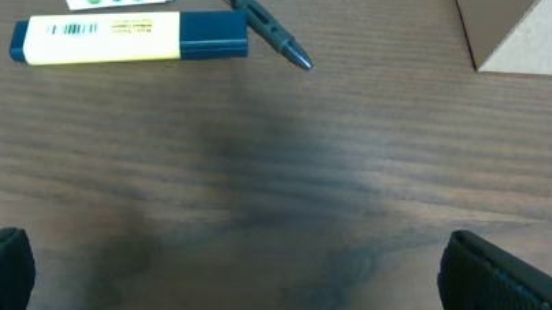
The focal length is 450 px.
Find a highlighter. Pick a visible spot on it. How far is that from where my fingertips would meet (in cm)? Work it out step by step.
Where the fingertips would meet: pixel (229, 254), depth ≈ 9.5 cm
Highlighter: pixel (88, 39), depth ≈ 21.5 cm
Ahead = object depth − fingertip depth = 21.5 − 9.5 = 12.0 cm
Right of the fingertips ≈ -6.9 cm
Down from the fingertips ≈ -6.2 cm
Straight-line distance = √(ahead² + right² + down²) = √(12.0² + (-6.9)² + (-6.2)²) = 15.2 cm
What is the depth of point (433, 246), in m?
0.184
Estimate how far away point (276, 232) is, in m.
0.185
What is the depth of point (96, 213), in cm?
18.7
